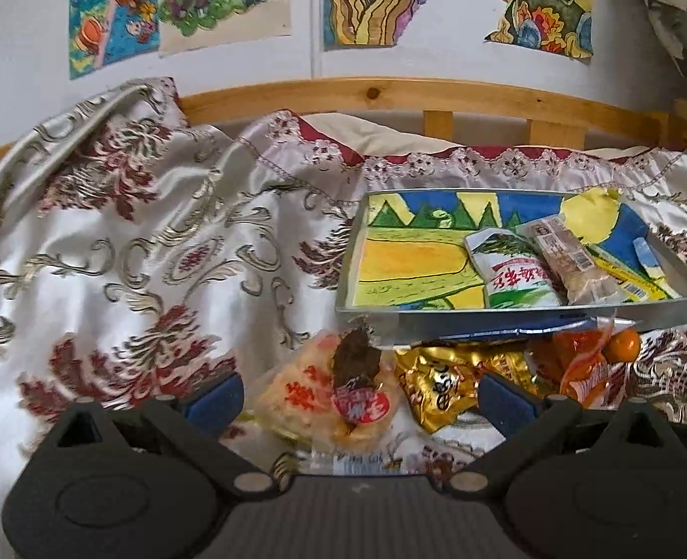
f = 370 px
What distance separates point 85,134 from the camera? 31.9 cm
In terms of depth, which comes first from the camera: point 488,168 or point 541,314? Point 541,314
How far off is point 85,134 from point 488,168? 52.3 cm
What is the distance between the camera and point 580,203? 42.2 cm
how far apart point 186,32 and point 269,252 51.8 cm
